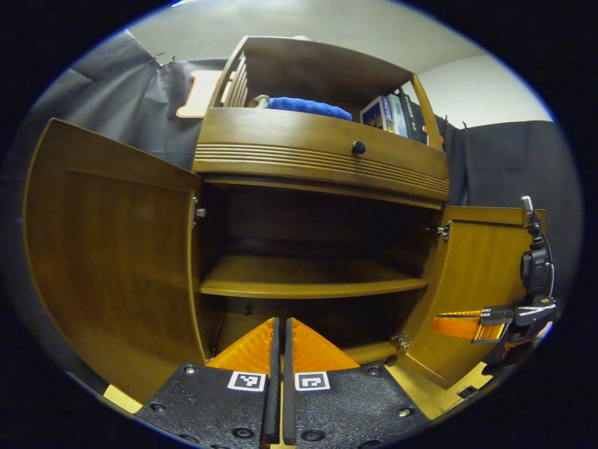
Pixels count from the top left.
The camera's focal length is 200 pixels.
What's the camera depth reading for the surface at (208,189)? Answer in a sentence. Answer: Relative to the camera, the surface at (208,189) sits at a depth of 35.5 cm.
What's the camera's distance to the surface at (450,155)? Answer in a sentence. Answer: From the lens, the surface at (450,155) is about 79.4 cm away.
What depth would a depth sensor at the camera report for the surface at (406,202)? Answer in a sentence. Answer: Measured from the camera, the surface at (406,202) is 36.1 cm away.
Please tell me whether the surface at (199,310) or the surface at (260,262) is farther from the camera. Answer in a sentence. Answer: Of the pair the surface at (199,310) and the surface at (260,262), the one farther out is the surface at (260,262).
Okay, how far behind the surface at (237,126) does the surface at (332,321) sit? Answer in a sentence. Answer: Depth-wise, the surface at (332,321) exceeds the surface at (237,126) by 37.9 cm.
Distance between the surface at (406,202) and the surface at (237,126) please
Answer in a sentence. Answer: Measured in 3D, the distance from the surface at (406,202) to the surface at (237,126) is 36.0 cm.
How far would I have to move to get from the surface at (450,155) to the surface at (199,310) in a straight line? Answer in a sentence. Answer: From the surface at (450,155) to the surface at (199,310) it is 129.8 cm.
